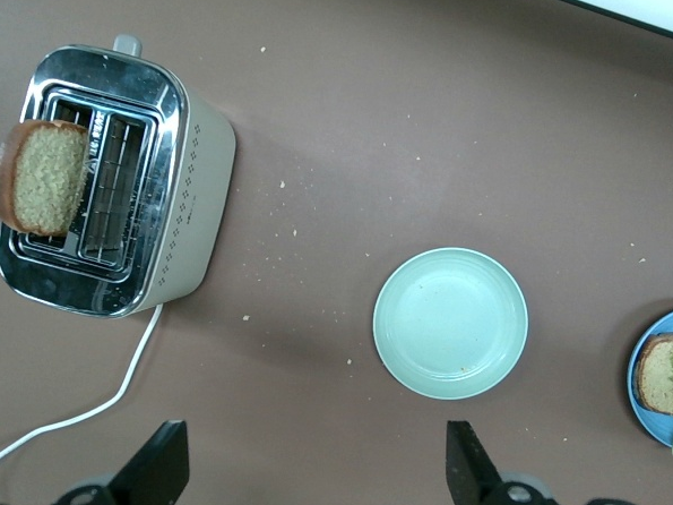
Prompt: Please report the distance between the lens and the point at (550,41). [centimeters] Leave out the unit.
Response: 56.3

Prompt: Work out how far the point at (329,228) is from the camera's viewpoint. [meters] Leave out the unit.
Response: 0.587

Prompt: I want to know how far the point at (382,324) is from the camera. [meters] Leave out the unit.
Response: 0.574

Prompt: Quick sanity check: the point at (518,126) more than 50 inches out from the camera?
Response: no

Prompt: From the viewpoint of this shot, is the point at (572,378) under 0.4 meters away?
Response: no

